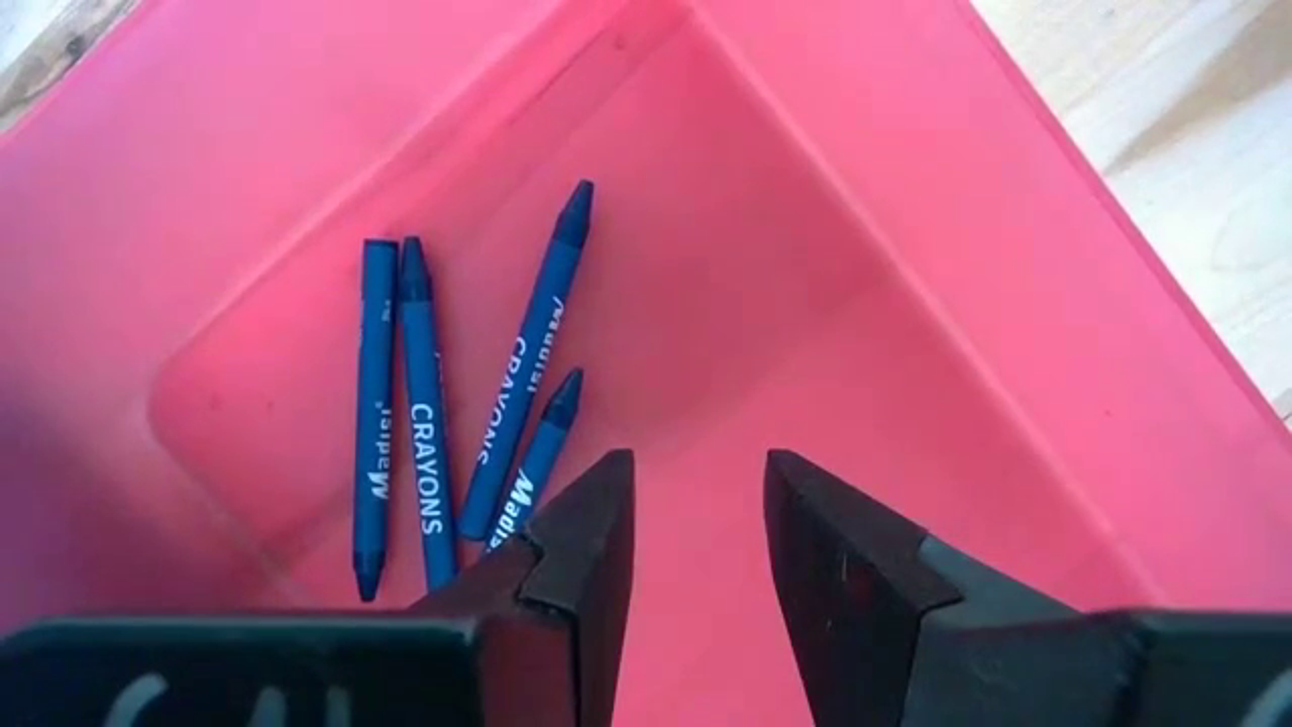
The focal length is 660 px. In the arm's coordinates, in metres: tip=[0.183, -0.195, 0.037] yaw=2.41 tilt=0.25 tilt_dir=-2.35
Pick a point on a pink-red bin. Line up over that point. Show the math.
Pink-red bin: pixel (909, 303)
Going straight down, the gripper lands at: (689, 424)
Error right in the image ≈ 0.054 m
Error up in the image ≈ 0.030 m
Image right, in the arm's axes = (cos(yaw), sin(yaw)) = (cos(2.41), sin(2.41)) = (-0.744, 0.668)
Image up, in the arm's axes = (-sin(yaw), cos(yaw)) = (-0.668, -0.744)
Move = error right × image right + error up × image up = 0.054 × (-0.744, 0.668) + 0.030 × (-0.668, -0.744) = (-0.060, 0.014) m
New position = tip + move = (0.183, -0.195) + (-0.060, 0.014) = (0.123, -0.181) m
Length of the move = √((-0.060)² + 0.014²) = 0.062 m
Lined up already (within 0.02 m)? 0.062 ≥ 0.02, so no
